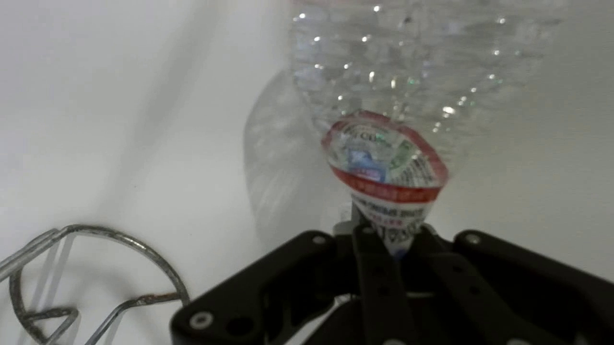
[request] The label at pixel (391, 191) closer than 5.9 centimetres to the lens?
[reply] nope
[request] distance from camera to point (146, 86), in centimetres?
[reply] About 19.5 centimetres from the camera.
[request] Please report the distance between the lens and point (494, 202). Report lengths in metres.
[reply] Roughly 0.208 metres.
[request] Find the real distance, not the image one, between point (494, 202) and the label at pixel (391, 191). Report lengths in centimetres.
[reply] Around 11.3 centimetres.
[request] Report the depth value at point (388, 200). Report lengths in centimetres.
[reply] About 12.9 centimetres from the camera.
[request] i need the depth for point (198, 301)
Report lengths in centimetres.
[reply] About 9.2 centimetres from the camera.
